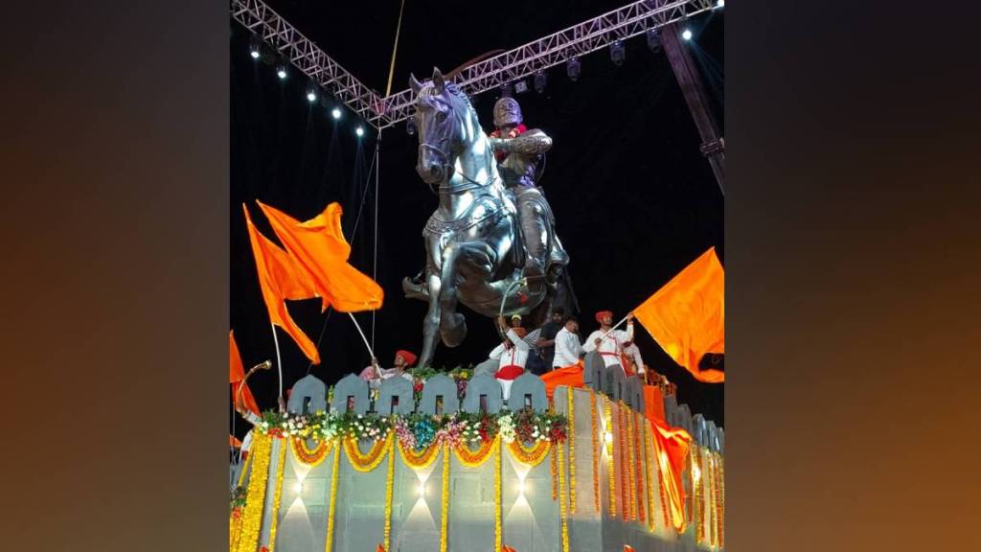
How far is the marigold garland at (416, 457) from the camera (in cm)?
994.5
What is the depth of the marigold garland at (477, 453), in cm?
984.4
